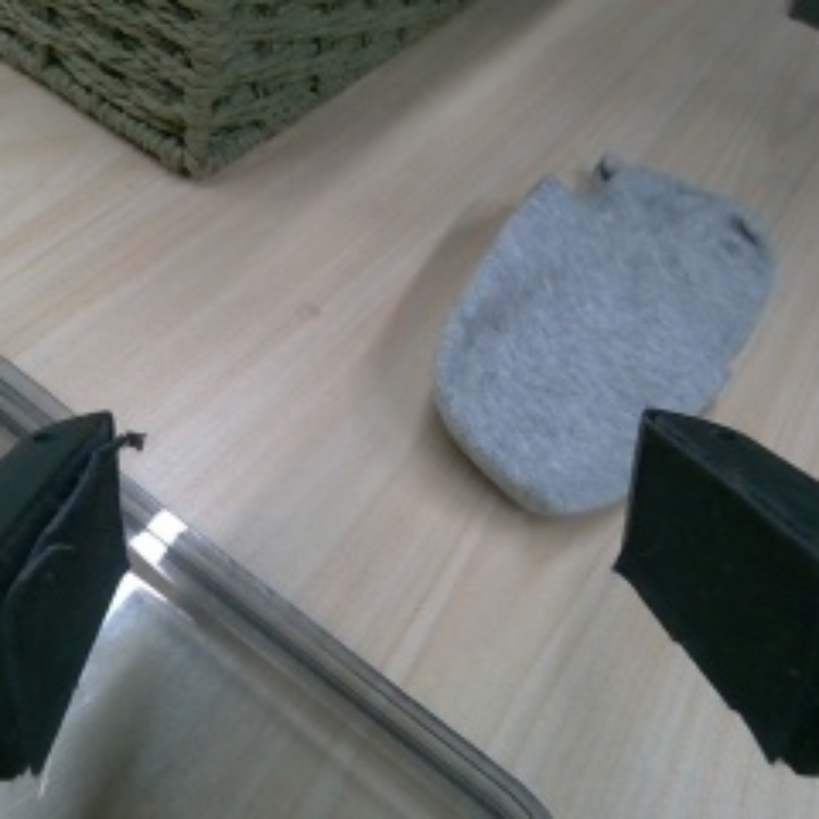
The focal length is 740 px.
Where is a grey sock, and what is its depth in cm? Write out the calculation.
Position in the image: (602, 319)
Opposite edges: (487, 260), (705, 406)
Size in pixels = √((705 - 487)² + (406 - 260)²) = 262 px
Real size ≈ 7.1 cm
Distance = focal length · real size / size in pixels = 740 · 7.1 / 262 = 20.1 cm
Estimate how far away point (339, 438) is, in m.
0.171
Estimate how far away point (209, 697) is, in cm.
13.2
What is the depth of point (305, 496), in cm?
16.1
